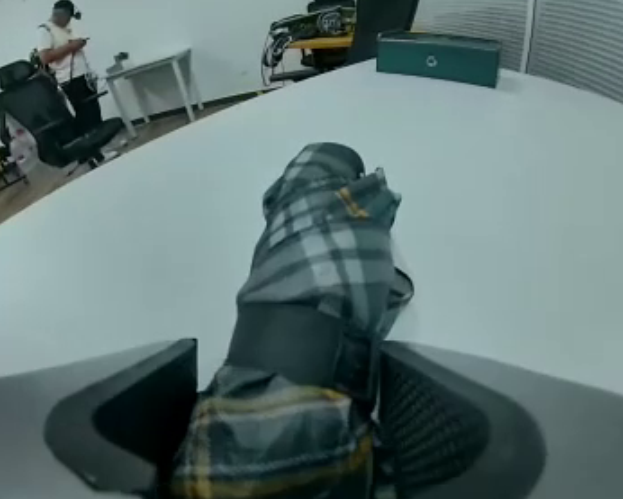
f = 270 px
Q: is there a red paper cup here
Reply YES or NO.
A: NO
